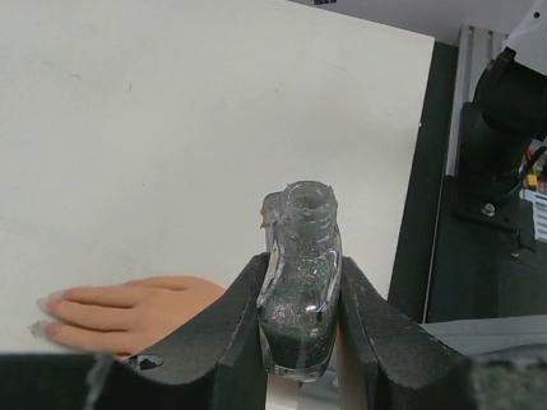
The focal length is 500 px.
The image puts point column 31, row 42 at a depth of 26 in.
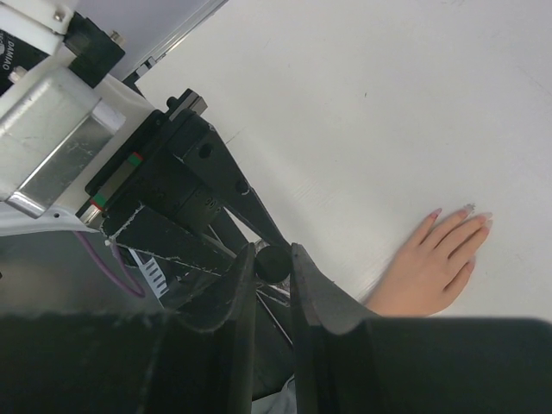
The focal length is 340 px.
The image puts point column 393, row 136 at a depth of 19 in.
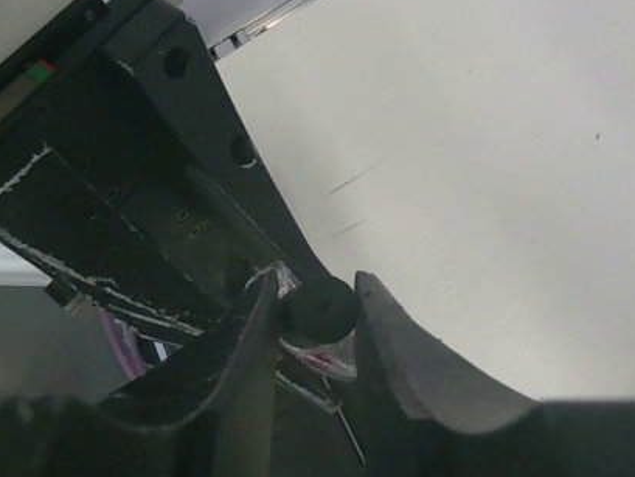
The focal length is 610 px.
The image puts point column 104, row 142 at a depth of 6 in.
